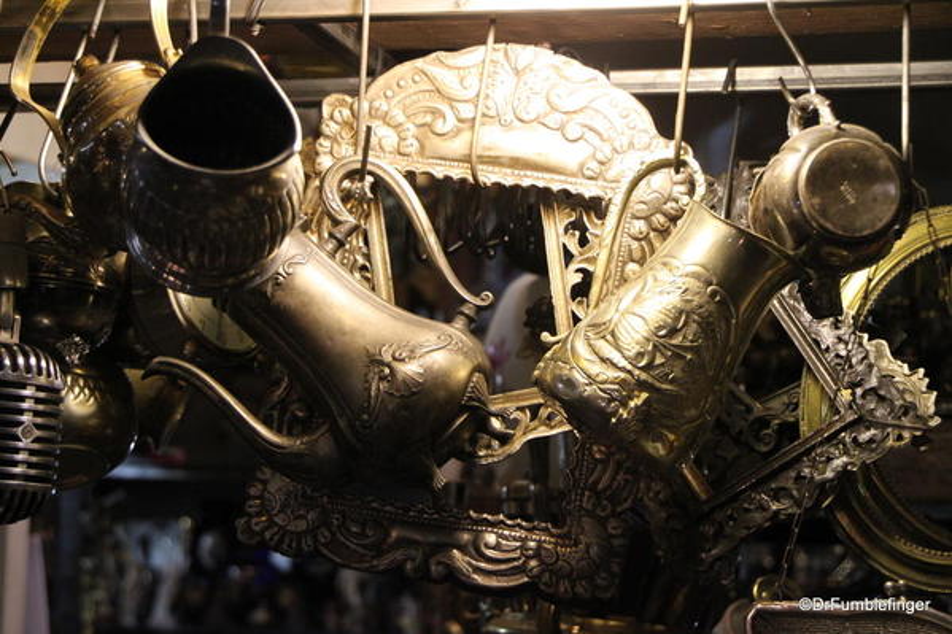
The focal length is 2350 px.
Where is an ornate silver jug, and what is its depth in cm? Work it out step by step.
Location: (212, 169)
Edge pixels: (196, 293), (228, 38)
Apparent size = √((228 − 196)² + (293 − 38)²) = 257 px
True size ≈ 16.0 cm
Distance = focal length × true size ÷ apparent size = 2350 × 16.0 ÷ 257 = 146.3 cm
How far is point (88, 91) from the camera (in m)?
1.620
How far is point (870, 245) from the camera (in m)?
1.490
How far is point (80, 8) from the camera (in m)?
1.732
